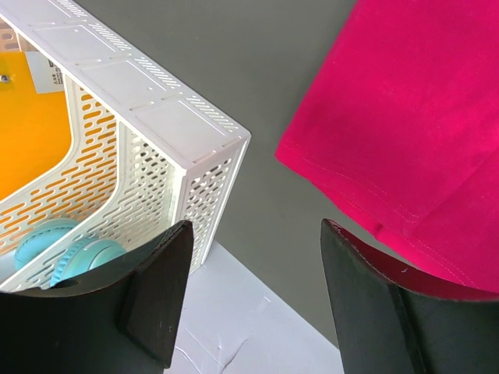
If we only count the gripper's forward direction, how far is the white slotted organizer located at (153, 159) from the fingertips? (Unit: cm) Approximately 16.4 cm.
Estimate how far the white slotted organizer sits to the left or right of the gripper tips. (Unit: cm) Left: 11.6 cm.
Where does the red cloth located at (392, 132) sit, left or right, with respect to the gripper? Right.
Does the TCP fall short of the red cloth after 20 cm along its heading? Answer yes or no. No.
